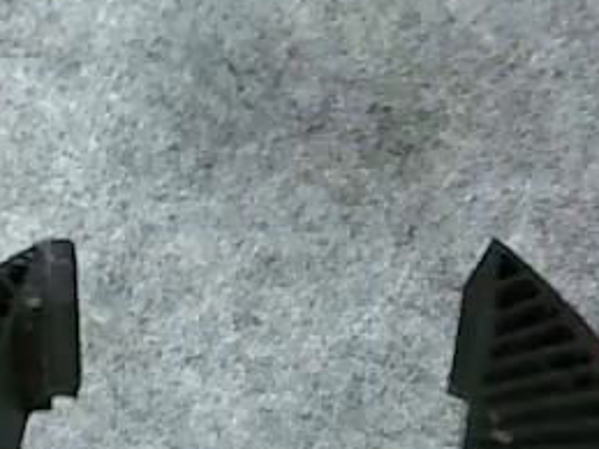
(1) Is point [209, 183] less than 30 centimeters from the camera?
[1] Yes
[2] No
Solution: 1
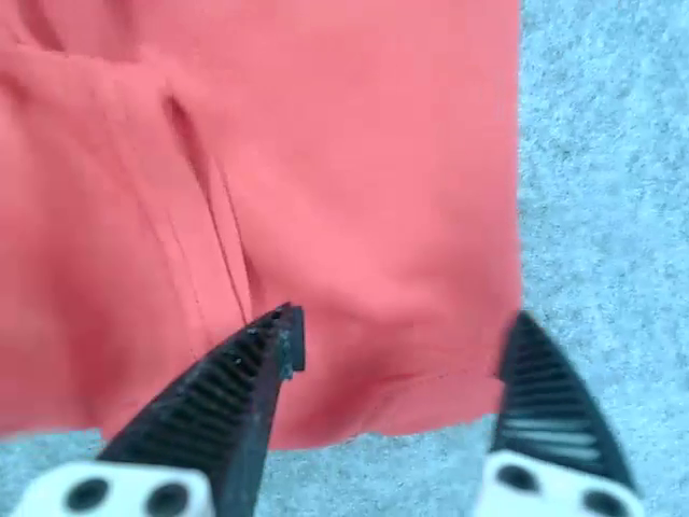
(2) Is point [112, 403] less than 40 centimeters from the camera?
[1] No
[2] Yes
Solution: 2
